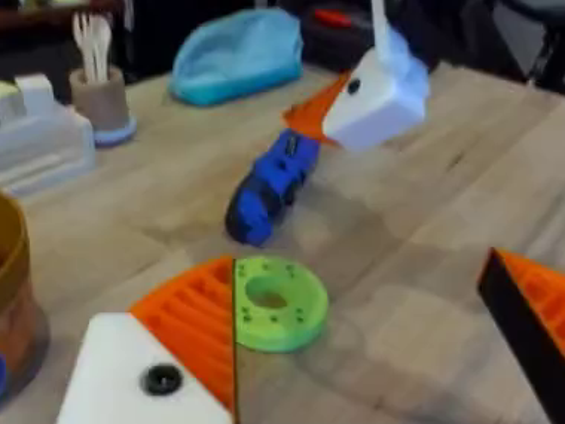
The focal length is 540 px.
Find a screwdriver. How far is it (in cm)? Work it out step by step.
Pixel: (268, 192)
Edge pixels: (248, 173), (293, 201)
Span in pixels = √((293 - 248)² + (201 - 173)²) = 53 px
Physical span ≈ 5.1 cm
Depth = focal length × physical span / span in pixels = 540 × 5.1 / 53 = 52.0 cm
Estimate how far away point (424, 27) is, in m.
0.31
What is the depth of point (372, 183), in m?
0.58
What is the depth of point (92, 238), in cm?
47.7
